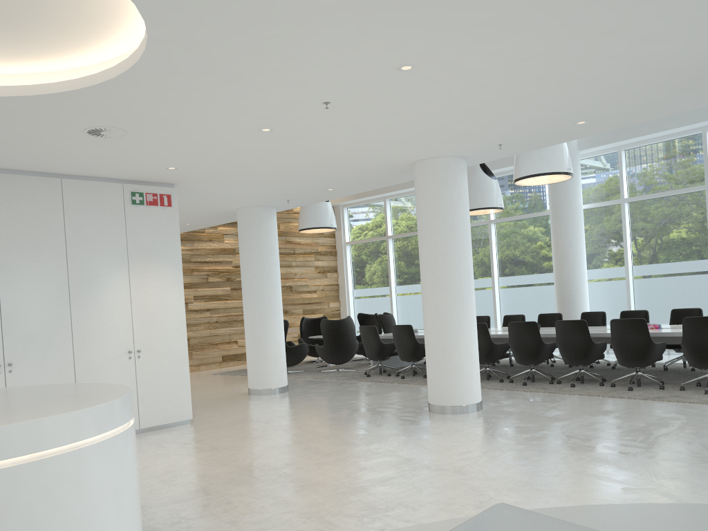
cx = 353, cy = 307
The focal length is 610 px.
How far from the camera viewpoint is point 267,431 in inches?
278

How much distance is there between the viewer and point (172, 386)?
777 cm

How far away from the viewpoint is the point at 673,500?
4.00m

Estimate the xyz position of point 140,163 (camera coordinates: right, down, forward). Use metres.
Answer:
(-2.35, -1.59, 6.74)

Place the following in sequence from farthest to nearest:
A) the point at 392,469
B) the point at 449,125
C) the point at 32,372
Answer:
the point at 32,372
the point at 449,125
the point at 392,469

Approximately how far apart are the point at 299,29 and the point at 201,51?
27.3 inches

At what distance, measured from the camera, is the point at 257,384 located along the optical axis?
10065mm

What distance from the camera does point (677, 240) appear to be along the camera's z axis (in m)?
12.1

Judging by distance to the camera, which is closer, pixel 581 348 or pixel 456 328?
pixel 456 328

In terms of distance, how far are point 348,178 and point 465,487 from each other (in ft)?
16.1

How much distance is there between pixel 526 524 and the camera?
0.35 m

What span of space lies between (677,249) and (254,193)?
27.8ft

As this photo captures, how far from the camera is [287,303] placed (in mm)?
16745

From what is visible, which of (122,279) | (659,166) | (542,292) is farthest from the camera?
(542,292)

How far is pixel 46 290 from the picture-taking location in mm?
6807

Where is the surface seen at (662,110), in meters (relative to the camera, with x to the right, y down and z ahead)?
(3.03, -1.94, 6.02)

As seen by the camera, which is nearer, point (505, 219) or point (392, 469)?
point (392, 469)

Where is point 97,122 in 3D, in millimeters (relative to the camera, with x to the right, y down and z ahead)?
(-2184, -1585, 5227)

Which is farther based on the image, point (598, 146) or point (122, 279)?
point (598, 146)

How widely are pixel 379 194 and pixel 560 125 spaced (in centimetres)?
1045

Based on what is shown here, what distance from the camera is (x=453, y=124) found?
237 inches

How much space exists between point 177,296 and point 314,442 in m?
2.85

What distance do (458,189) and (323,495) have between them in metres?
4.25
